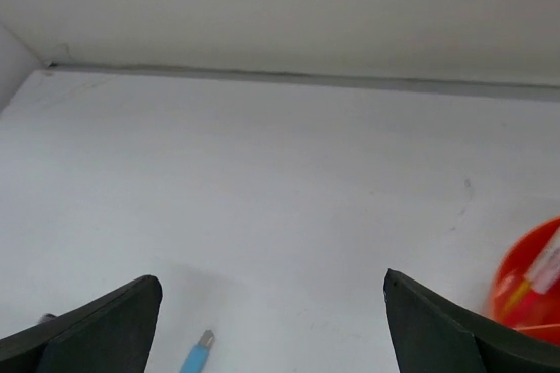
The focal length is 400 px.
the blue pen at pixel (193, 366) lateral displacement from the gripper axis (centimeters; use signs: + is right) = -9
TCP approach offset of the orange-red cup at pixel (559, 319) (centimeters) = 4
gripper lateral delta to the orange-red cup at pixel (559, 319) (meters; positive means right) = 0.18
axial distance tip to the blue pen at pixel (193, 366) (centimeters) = 7
